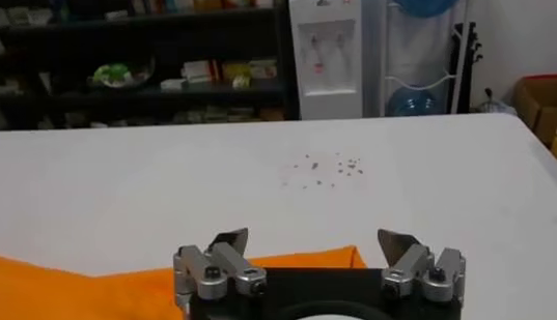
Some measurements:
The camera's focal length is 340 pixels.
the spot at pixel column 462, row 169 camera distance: 18.2 inches
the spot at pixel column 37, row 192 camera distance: 22.0 inches
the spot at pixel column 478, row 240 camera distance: 14.1 inches
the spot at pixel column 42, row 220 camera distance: 19.6 inches
